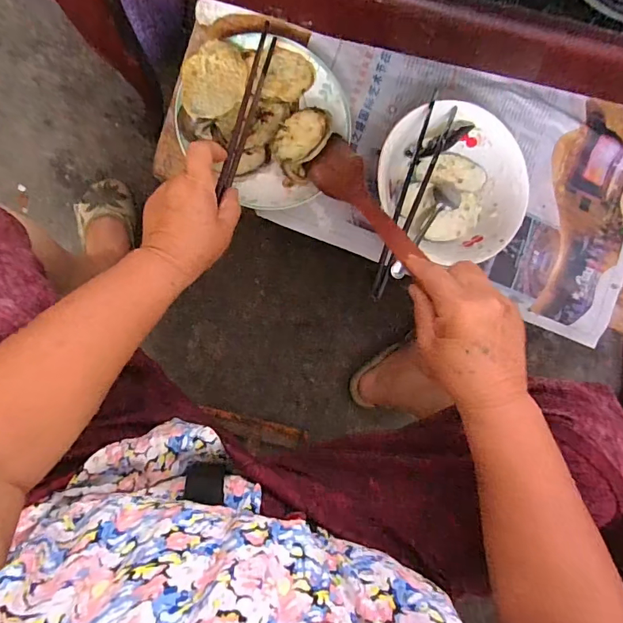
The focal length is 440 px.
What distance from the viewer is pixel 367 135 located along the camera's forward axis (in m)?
0.571

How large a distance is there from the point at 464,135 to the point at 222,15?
32.4 centimetres

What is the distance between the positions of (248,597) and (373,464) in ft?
0.857

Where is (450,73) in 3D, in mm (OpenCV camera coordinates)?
(185, -317, 586)

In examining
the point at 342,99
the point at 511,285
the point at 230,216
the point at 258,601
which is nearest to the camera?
the point at 258,601

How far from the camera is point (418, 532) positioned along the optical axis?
42.1 cm

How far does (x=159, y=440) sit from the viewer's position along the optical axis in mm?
383

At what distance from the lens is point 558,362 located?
93.8cm

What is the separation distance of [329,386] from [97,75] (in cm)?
68.5

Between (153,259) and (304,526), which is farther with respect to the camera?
(153,259)

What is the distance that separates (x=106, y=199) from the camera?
0.723 meters

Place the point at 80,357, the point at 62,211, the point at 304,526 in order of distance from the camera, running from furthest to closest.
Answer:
the point at 62,211, the point at 80,357, the point at 304,526

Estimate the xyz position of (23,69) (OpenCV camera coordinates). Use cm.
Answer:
(-49.3, -41.5, 75.4)

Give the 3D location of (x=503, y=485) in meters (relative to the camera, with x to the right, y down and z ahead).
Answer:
(0.147, 0.134, 0.338)

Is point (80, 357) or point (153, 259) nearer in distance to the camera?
point (80, 357)

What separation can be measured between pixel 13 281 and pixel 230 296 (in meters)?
0.451

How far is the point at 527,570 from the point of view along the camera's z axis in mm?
323

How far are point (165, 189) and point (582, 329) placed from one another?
58.5 cm

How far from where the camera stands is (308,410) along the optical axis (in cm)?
81.9

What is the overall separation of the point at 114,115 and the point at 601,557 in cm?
88.0

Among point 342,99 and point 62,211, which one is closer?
point 342,99

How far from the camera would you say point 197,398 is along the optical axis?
782 millimetres

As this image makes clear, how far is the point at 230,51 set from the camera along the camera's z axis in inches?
19.51
